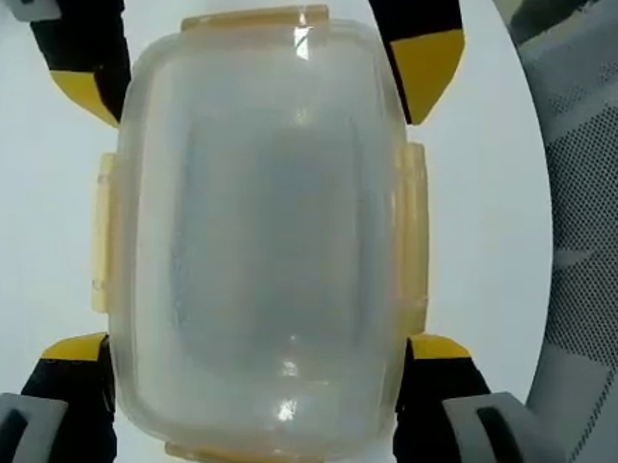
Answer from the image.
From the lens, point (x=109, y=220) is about 8.9 centimetres away.
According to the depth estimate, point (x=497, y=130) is 16.5 centimetres from the camera.
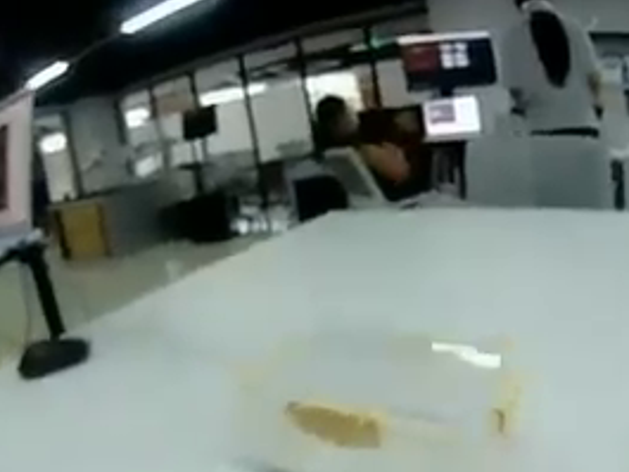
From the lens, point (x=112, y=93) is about 543.2 centimetres away.
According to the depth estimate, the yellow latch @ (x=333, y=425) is 27.7 centimetres from the camera.
